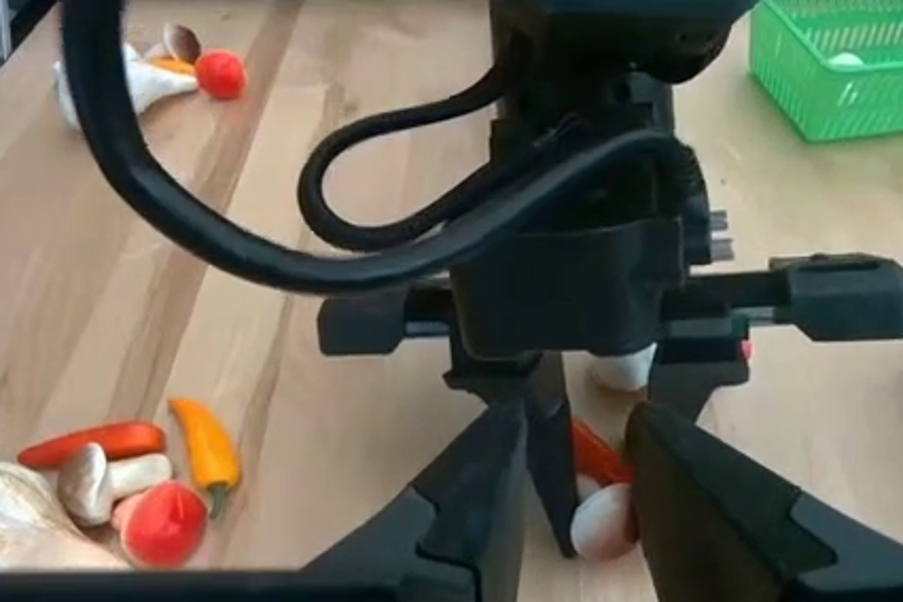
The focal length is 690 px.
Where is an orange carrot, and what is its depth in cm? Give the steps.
Pixel: (128, 437)
Opposite edges: (17, 457), (162, 433)
Apparent span = √((162 - 17)² + (457 - 433)²) = 147 px
Real span ≈ 5.5 cm
Depth = focal length × real span / apparent span = 690 × 5.5 / 147 = 25.8 cm
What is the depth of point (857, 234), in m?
0.364
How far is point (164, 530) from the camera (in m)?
0.235
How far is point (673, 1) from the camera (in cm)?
13.3
